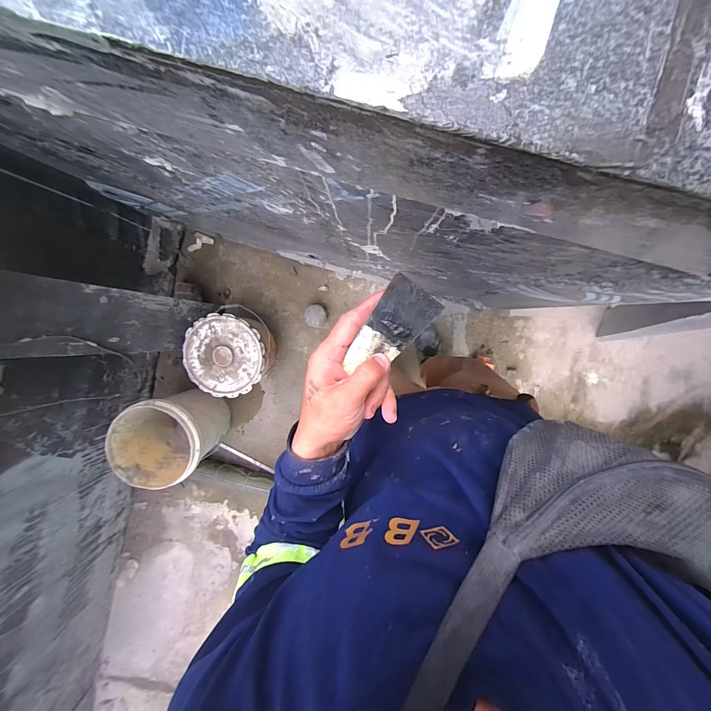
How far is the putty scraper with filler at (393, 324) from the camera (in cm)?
28.0
